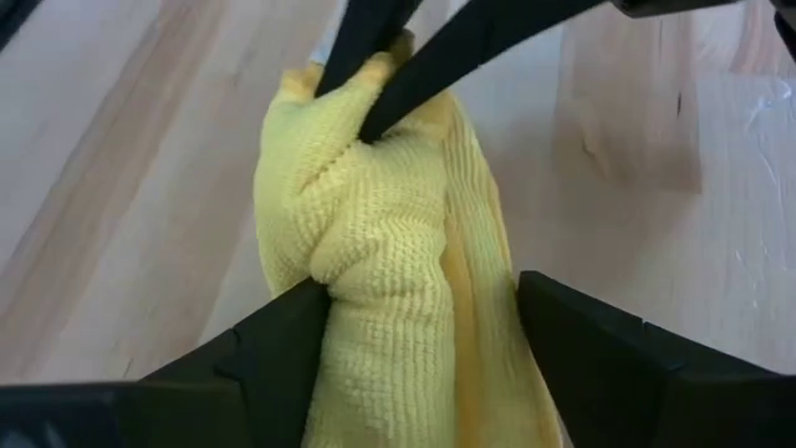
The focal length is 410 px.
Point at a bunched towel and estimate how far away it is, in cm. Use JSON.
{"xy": [372, 249], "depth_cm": 8.5}
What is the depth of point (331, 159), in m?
0.092
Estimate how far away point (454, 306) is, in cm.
9.8
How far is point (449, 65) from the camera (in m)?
0.085
